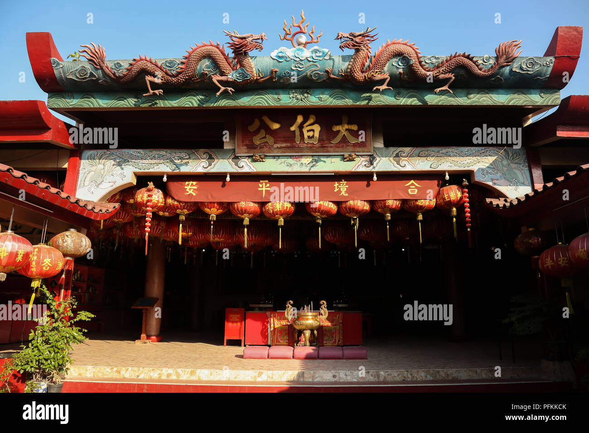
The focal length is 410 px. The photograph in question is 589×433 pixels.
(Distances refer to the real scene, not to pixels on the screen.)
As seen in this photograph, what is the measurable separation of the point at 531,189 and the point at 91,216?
6.99m

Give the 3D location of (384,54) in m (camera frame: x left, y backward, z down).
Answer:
(-1.41, -6.48, -2.54)

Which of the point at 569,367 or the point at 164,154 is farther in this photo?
the point at 164,154

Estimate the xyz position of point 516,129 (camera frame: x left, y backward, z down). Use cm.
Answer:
(-371, -689, -145)

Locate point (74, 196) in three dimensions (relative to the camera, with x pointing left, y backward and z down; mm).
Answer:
(3727, -6988, -341)

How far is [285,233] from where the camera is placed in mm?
9789

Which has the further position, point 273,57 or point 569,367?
point 273,57

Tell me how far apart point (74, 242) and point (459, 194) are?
597 cm

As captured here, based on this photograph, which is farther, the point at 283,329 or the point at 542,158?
the point at 283,329

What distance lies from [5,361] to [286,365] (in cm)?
374

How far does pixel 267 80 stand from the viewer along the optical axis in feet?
21.8

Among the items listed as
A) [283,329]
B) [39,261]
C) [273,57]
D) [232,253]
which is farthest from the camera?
[232,253]

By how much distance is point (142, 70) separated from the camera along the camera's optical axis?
655cm

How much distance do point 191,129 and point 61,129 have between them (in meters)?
2.18

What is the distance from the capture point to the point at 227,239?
28.9 ft

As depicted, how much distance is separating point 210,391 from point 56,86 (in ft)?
17.7

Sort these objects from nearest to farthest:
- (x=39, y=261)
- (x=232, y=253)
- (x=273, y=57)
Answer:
(x=39, y=261) → (x=273, y=57) → (x=232, y=253)

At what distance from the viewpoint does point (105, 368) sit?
600cm

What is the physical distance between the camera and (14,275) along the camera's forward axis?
889 cm

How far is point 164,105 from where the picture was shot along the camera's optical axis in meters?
6.73

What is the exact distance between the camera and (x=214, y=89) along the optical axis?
22.3 feet

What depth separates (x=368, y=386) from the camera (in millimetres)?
5480
